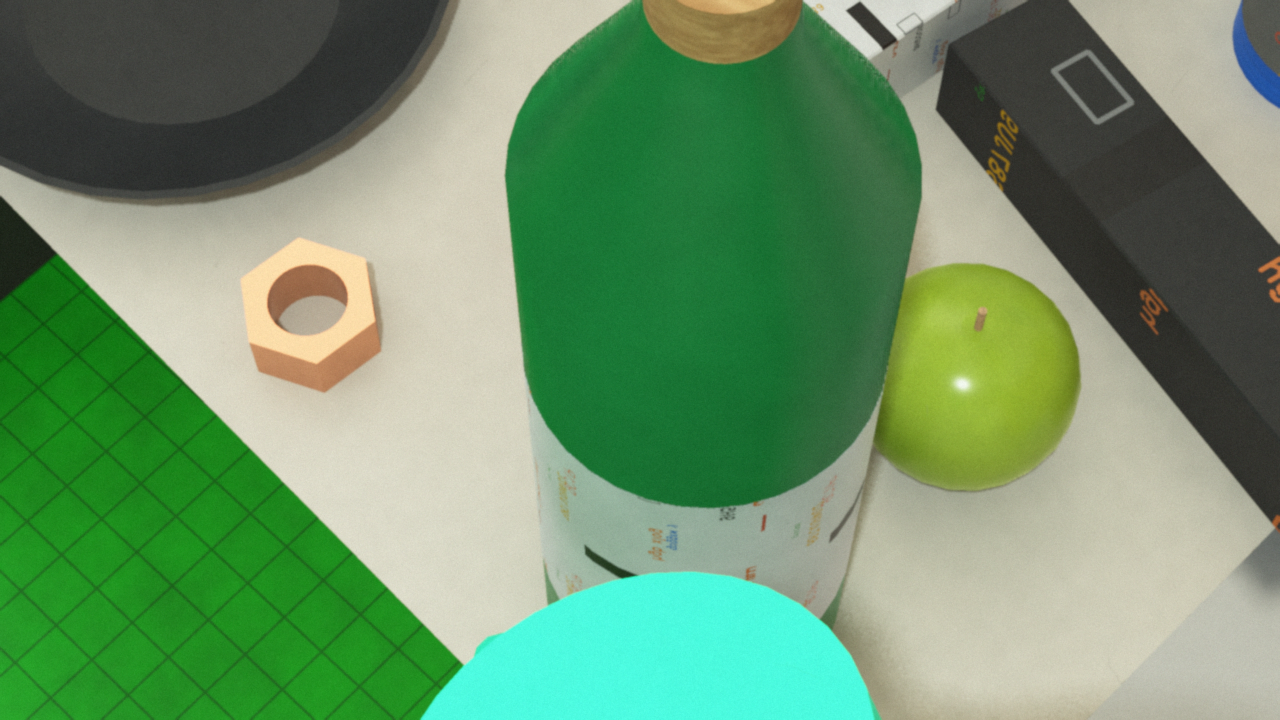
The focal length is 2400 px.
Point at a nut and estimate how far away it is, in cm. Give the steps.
Location: (294, 284)
Endpoints: (298, 238), (322, 391)
Span in pixels = √((322 − 298)² + (391 − 238)²) = 155 px
Physical span ≈ 4.8 cm
Depth = focal length × physical span ÷ span in pixels = 2400 × 4.8 ÷ 155 = 74.3 cm
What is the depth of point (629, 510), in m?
0.56
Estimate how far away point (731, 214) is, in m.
0.47
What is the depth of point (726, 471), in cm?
53.6
